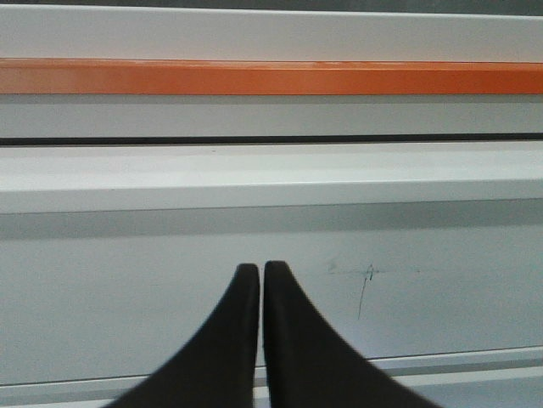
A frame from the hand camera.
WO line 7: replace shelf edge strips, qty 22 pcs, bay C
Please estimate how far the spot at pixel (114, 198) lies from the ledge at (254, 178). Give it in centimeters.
Approx. 10.2 cm

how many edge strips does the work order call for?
22 pcs

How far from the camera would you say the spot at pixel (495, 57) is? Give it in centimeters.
Approx. 35.3 cm

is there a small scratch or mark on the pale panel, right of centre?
yes

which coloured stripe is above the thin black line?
the orange one

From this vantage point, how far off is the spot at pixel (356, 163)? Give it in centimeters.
Approx. 33.7 cm

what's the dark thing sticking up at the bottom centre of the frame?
probably the gripper's fingers

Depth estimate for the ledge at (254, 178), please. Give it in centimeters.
Approx. 31.4 cm

